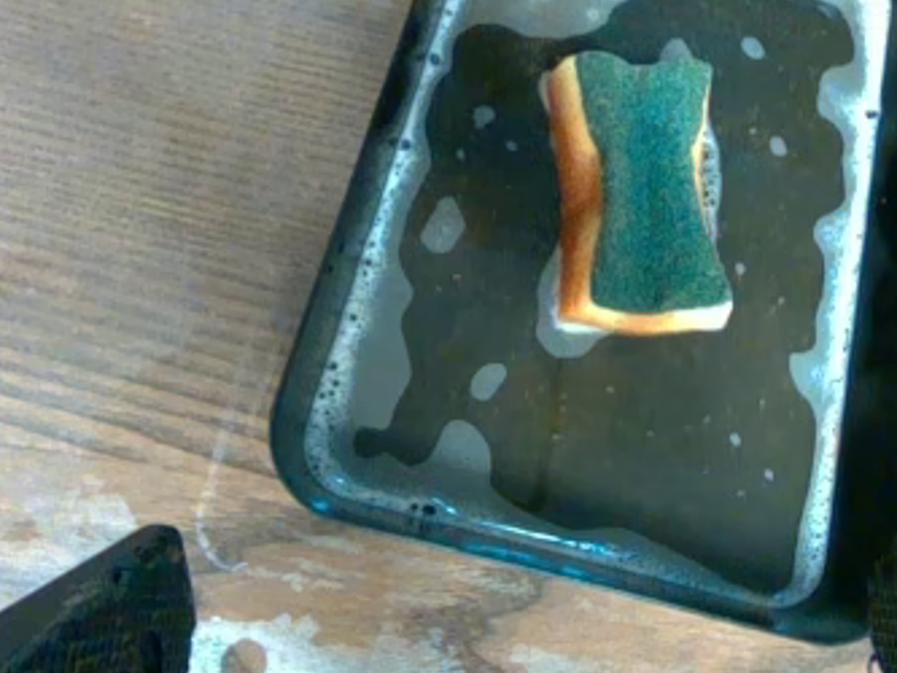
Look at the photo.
Relative to my fingertips, how far to the side is the sponge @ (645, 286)? right 3.5 cm
Advance the TCP 13 cm along its approach direction: would it remain short of the sponge? True or false? true
